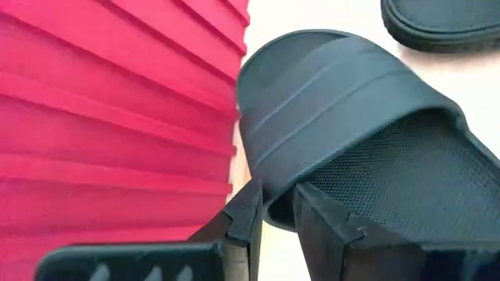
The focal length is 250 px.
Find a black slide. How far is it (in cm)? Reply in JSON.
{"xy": [353, 131], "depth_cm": 9.8}
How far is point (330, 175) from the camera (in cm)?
13.3
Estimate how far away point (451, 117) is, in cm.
11.6
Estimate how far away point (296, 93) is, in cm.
11.8
